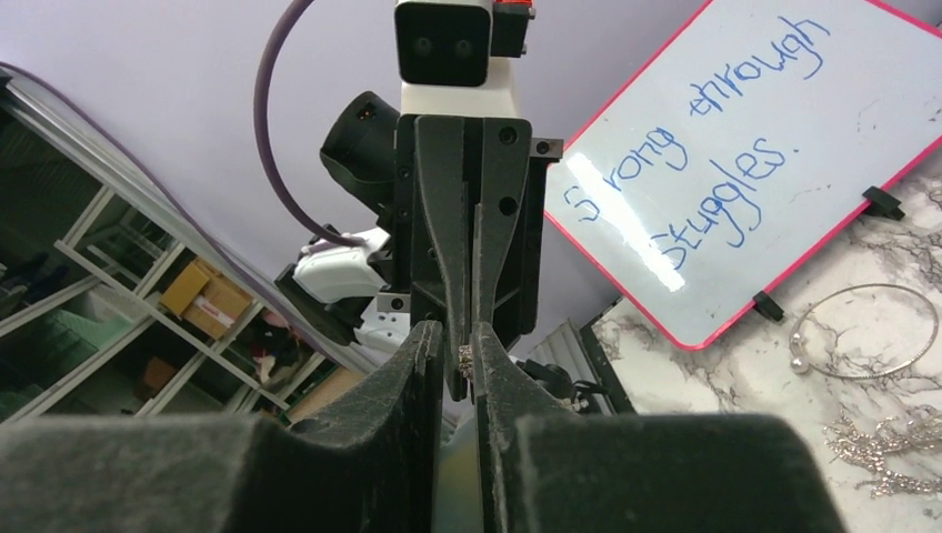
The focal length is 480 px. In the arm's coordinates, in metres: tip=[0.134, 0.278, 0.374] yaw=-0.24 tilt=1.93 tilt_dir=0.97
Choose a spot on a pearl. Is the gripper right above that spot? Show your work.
Pearl: pixel (799, 363)
Spot straight below the gripper: below the image
Offset right in the image ≈ 0.105 m
Offset up in the image ≈ 0.258 m
Image right, in the arm's axes = (cos(yaw), sin(yaw)) = (cos(-0.24), sin(-0.24)) = (0.971, -0.238)
Image up, in the arm's axes = (-sin(yaw), cos(yaw)) = (0.238, 0.971)
Move = offset right × image right + offset up × image up = 0.105 × (0.971, -0.238) + 0.258 × (0.238, 0.971) = (0.163, 0.226) m
New position = tip + move = (0.134, 0.278) + (0.163, 0.226) = (0.297, 0.504) m
Length of the move = √(0.163² + 0.226²) = 0.279 m
Lined up (within 0.02 m)? 0.279 ≥ 0.02, so no
